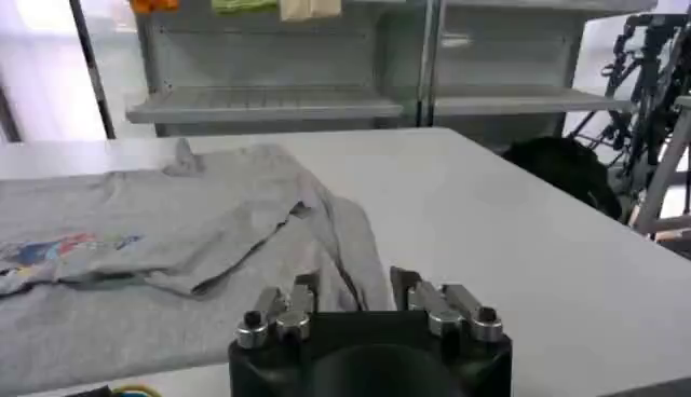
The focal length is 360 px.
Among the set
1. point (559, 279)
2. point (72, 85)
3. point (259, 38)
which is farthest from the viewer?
point (72, 85)

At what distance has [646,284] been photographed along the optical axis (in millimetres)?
299

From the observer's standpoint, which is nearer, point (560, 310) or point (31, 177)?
point (560, 310)

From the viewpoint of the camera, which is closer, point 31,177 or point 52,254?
point 52,254

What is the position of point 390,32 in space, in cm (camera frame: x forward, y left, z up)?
(141.3, -16.1, 68.4)

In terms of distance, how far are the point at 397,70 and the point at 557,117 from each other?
1009mm

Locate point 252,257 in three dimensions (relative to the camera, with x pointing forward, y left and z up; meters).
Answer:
(0.311, 0.085, -0.045)

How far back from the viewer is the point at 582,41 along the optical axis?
170.7 centimetres

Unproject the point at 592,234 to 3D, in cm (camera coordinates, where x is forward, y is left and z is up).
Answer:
(37.1, -25.4, -3.1)

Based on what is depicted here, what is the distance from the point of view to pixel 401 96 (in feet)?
4.420

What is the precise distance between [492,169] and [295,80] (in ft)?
3.898

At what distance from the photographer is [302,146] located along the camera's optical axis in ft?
2.056

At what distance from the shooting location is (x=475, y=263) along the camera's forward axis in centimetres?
32.2

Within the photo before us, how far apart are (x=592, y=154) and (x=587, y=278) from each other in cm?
128.7

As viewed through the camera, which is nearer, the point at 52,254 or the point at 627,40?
the point at 52,254

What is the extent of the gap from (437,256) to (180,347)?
0.221m

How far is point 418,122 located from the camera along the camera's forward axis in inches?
47.73

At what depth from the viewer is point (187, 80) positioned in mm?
1447

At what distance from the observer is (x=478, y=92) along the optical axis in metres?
1.561

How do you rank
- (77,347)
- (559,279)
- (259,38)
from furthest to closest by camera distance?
(259,38)
(559,279)
(77,347)

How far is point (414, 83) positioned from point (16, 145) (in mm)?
1029

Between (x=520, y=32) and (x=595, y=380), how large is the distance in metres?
1.793

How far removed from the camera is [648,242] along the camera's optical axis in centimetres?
35.9
